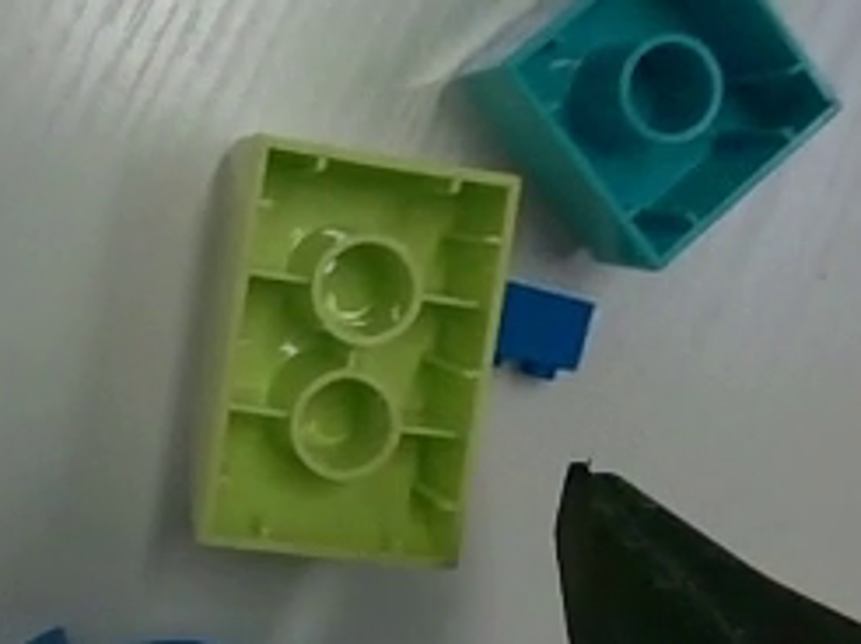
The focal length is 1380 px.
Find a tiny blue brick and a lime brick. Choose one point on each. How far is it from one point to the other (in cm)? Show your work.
Tiny blue brick: pixel (547, 327), depth ≈ 18.0 cm
Lime brick: pixel (358, 348), depth ≈ 16.3 cm
Gap across the image ≈ 2.5 cm
Depth gap = 18.0 − 16.3 = 1.7 cm
Straight-line distance = √(gap across the image² + depth gap²) = √(2.5² + 1.7²) = 3.0 cm
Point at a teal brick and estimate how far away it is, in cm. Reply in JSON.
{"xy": [652, 78], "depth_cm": 17.0}
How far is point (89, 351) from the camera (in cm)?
17.5
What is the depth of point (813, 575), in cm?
19.8
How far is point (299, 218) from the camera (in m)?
0.159
